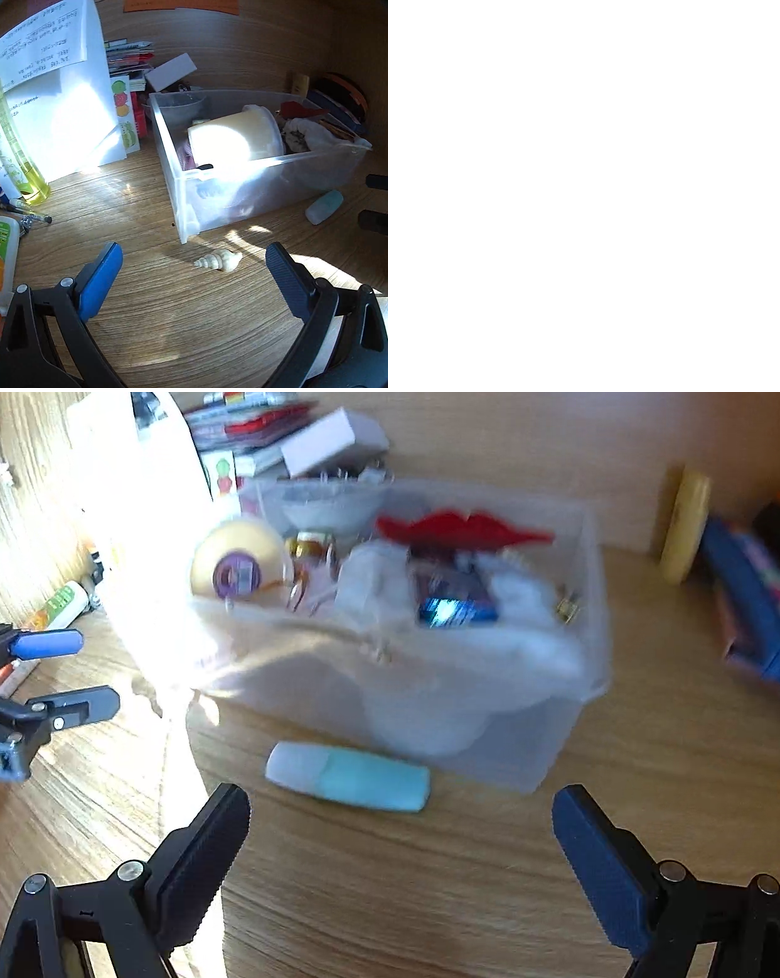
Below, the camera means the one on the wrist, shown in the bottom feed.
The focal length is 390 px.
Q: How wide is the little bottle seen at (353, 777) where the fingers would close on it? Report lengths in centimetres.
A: about 2.5 cm
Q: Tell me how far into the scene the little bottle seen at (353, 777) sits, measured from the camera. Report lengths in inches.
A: about 6.2 in
